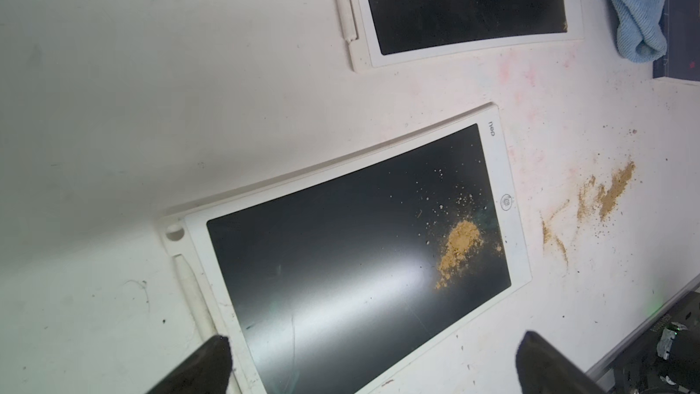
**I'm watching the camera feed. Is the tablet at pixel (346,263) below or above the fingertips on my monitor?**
Above.

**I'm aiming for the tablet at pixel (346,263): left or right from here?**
Left.

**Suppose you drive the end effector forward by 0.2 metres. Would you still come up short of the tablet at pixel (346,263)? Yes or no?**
No.

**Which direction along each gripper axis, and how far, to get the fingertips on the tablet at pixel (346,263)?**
0.019 metres to the left, 0.049 metres down, 0.094 metres forward.

